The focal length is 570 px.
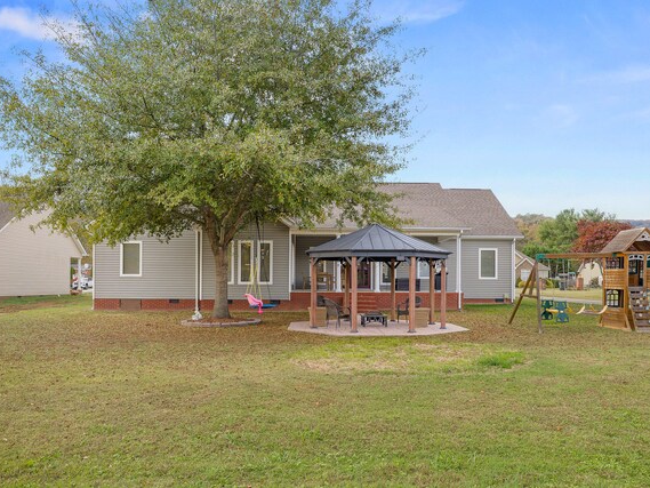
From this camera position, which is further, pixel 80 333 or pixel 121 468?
pixel 80 333

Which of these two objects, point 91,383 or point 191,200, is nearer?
point 91,383

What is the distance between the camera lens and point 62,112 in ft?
44.7

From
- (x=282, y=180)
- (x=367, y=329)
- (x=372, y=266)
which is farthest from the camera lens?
(x=372, y=266)

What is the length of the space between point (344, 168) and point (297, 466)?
10.5 metres

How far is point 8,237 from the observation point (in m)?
28.5

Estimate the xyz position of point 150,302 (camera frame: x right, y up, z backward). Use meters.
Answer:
(-6.50, -2.17, -21.56)

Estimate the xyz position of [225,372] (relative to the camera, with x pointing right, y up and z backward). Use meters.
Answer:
(-1.55, -2.00, -9.03)

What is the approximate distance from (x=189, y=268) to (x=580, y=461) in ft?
59.4

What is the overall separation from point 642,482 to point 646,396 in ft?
10.4

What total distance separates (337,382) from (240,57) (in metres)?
9.17

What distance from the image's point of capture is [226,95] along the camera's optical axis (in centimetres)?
1351

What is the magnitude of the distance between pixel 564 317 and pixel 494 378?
28.8ft

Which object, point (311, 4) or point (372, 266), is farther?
point (372, 266)

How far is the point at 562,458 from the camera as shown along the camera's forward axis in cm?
494

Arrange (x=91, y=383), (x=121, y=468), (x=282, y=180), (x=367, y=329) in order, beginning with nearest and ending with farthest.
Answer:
(x=121, y=468) → (x=91, y=383) → (x=282, y=180) → (x=367, y=329)

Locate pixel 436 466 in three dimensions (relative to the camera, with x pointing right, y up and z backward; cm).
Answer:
(93, -186, -477)

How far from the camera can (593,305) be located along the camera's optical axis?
23.8 meters

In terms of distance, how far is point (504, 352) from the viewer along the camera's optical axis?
10.9m

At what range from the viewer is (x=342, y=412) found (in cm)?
651

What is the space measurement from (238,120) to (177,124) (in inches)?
62.3

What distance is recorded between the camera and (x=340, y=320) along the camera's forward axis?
1767cm

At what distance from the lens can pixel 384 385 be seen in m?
7.97
